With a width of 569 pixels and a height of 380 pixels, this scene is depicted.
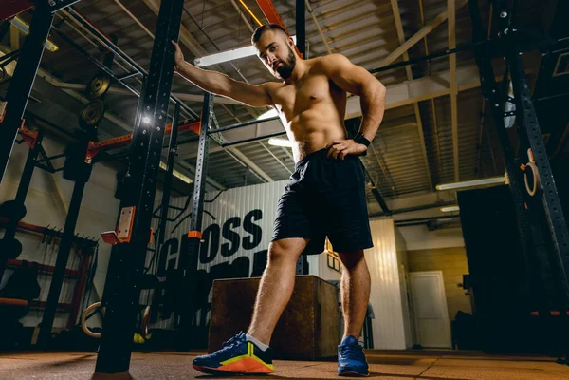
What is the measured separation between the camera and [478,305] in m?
5.39

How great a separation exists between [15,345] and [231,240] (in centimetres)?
400

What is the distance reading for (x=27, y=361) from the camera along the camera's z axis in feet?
6.57

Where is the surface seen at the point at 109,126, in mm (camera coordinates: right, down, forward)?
(-3750, -1352, 7391)

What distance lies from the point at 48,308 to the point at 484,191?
6.66 metres

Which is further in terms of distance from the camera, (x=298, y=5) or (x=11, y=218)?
(x=11, y=218)

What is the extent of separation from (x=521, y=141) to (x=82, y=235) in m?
7.77

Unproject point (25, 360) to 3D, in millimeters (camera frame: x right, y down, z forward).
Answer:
(-1579, 1037, 2100)

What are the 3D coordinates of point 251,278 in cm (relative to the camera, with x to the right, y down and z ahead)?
(-27, 72, 280)

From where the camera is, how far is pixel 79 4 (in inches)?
201

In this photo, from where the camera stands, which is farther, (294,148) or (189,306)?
(189,306)

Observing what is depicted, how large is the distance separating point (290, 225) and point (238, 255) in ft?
20.0

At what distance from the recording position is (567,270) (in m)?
2.04

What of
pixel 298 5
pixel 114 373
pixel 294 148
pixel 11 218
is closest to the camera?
pixel 114 373

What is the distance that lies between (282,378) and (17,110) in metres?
1.90

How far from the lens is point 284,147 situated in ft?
27.0

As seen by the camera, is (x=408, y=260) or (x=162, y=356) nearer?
(x=162, y=356)

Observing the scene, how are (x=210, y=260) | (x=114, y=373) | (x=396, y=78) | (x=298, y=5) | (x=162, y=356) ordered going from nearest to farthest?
1. (x=114, y=373)
2. (x=162, y=356)
3. (x=298, y=5)
4. (x=396, y=78)
5. (x=210, y=260)

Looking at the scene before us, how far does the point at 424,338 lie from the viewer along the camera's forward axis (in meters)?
11.0

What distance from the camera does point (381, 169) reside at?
929 cm

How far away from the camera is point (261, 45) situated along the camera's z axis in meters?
1.83

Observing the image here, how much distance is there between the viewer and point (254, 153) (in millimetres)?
8695

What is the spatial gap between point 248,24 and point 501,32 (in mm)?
3475
